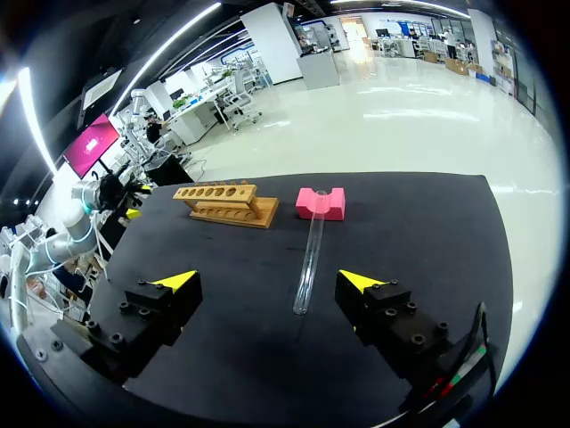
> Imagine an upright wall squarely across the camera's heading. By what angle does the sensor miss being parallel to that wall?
48 deg
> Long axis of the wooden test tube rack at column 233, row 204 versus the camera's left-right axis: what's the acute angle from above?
13 deg
